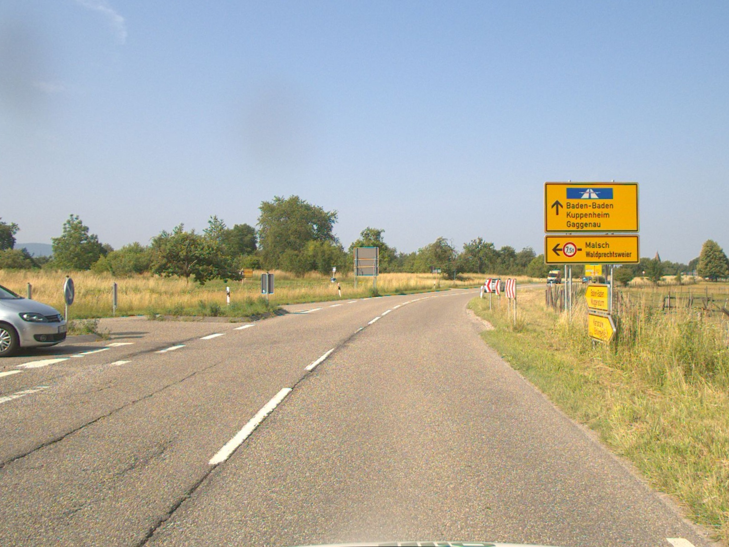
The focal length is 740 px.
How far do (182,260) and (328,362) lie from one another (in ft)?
146

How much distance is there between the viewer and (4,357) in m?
13.4

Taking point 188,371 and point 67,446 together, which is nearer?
point 67,446

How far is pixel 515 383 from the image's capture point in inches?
428

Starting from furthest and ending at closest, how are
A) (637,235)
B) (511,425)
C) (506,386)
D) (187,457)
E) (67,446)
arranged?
1. (637,235)
2. (506,386)
3. (511,425)
4. (67,446)
5. (187,457)

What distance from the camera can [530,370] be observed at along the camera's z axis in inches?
473

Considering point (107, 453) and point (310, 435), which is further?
point (310, 435)

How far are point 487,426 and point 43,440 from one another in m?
4.36

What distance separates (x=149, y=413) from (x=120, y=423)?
604 mm

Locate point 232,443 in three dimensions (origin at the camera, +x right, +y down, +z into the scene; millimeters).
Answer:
(-1227, 1501, 6901)

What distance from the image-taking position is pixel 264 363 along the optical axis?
13.3m

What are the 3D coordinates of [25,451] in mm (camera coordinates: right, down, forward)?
(-2972, 1493, 6608)

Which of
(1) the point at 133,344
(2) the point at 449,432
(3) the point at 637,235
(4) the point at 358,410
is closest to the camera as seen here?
(2) the point at 449,432

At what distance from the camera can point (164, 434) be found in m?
7.33

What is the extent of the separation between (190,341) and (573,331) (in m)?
8.94

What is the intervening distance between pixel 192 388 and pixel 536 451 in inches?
210

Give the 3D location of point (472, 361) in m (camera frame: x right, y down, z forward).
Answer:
(2.05, 1.59, 13.88)

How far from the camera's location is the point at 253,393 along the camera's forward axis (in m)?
9.89

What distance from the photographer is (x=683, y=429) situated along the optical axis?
286 inches

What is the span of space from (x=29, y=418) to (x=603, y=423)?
20.3 ft

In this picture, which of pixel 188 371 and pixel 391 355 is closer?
pixel 188 371

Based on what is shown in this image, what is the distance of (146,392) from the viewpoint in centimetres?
995

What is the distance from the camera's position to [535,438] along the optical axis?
7.12 metres
